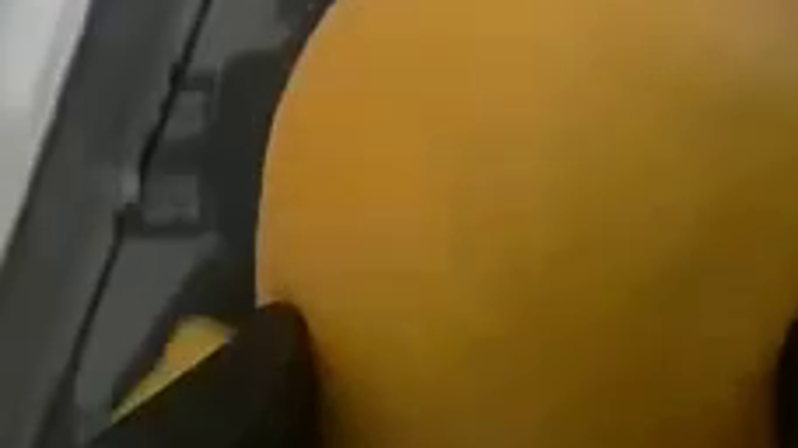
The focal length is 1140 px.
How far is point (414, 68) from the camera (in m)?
0.096
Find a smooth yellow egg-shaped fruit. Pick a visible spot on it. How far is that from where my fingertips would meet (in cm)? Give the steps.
Where the fingertips would meet: at (534, 371), depth ≈ 11.0 cm
Smooth yellow egg-shaped fruit: at (565, 211), depth ≈ 9.0 cm
Ahead = object depth − fingertip depth = 9.0 − 11.0 = -2.0 cm
Right of the fingertips ≈ 0.1 cm
Down from the fingertips ≈ -1.6 cm
Distance = √(ahead² + right² + down²) = √((-2.0)² + 0.1² + (-1.6)²) = 2.6 cm
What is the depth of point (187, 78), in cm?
20.6
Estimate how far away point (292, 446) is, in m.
0.091
